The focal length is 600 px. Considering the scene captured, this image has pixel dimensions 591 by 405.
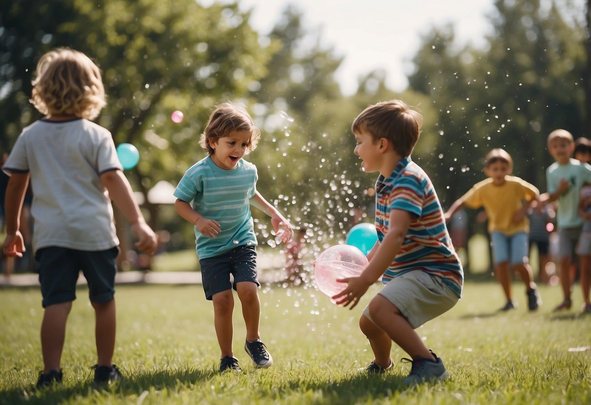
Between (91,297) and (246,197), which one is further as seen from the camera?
(246,197)

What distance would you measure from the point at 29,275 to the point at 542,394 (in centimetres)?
2269

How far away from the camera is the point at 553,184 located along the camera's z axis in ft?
26.0

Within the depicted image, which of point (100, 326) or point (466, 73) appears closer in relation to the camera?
point (100, 326)

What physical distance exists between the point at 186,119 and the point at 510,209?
14.1 meters

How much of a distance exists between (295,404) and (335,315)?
5.09m

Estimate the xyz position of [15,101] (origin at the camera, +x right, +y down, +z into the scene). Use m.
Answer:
(-8.11, -2.93, 17.50)

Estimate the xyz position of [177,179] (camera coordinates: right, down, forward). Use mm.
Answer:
(-4593, -898, 23406)

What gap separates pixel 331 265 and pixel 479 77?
24.9 meters

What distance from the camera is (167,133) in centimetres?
2127

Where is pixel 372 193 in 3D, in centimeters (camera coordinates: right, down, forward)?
(60, -7, 466)

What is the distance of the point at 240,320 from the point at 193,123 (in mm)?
13863

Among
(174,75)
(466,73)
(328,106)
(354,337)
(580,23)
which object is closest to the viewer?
(354,337)

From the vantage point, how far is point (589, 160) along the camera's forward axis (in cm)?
823

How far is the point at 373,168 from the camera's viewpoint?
3650 mm

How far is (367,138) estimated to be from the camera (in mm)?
3619

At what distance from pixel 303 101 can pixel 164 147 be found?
2897 cm

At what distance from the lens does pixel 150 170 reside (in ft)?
76.2

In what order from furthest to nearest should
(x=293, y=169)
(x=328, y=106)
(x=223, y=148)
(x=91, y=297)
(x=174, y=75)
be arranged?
(x=328, y=106) > (x=174, y=75) > (x=293, y=169) > (x=223, y=148) > (x=91, y=297)

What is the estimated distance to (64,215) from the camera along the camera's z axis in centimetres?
317

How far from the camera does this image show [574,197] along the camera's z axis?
8.03 meters

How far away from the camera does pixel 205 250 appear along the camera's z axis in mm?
4191

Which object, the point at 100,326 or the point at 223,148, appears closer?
the point at 100,326
